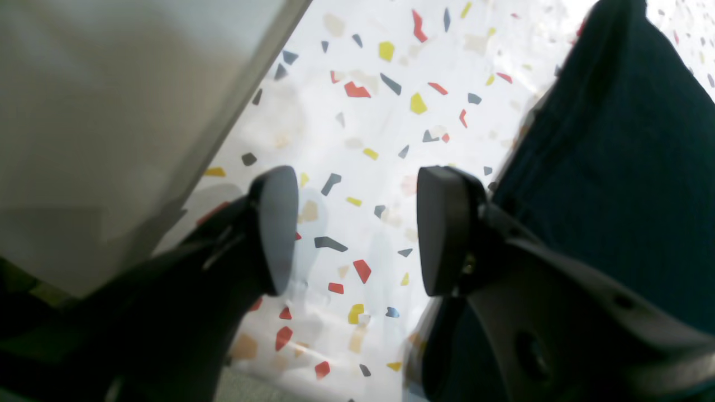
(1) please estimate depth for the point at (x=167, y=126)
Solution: approximately 15.7 centimeters
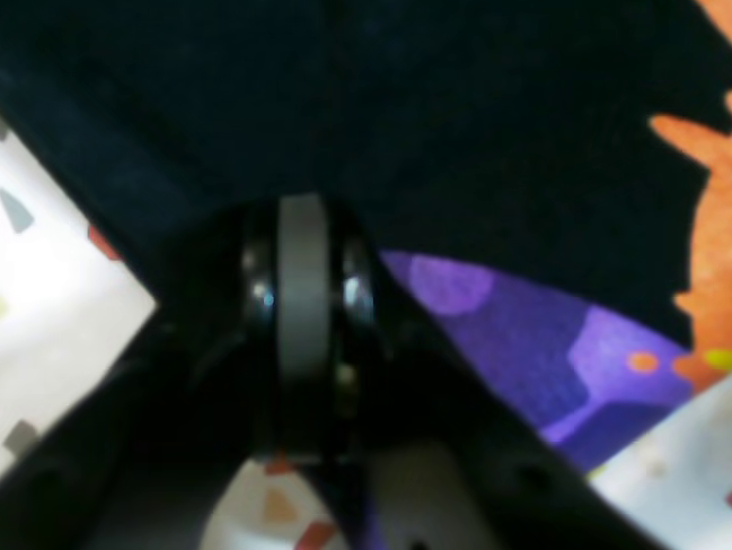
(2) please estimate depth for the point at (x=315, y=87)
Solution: approximately 12.5 centimeters
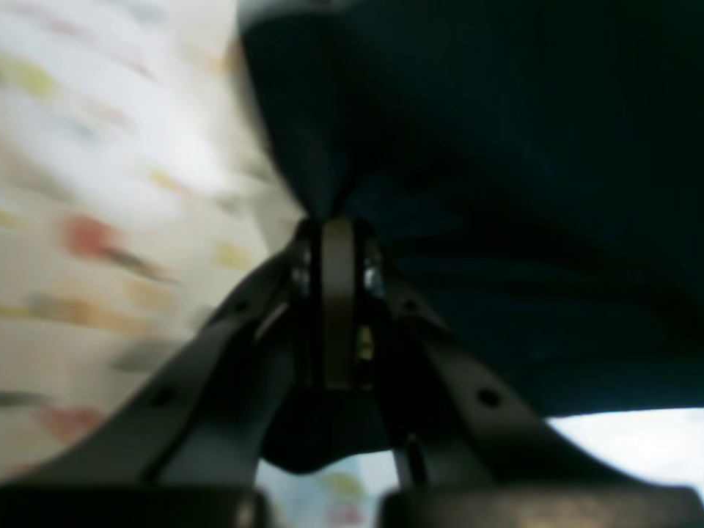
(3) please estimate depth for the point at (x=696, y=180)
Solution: approximately 13.0 centimeters
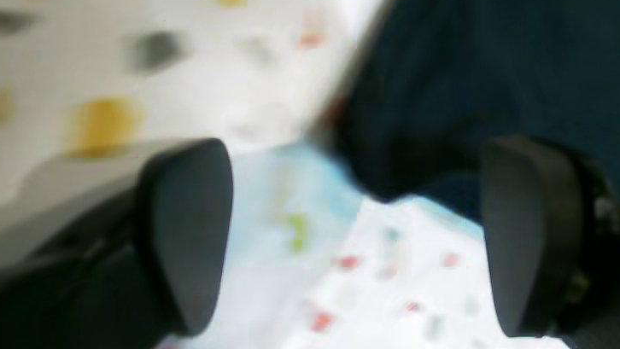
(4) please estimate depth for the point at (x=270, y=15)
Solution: approximately 12.3 centimeters
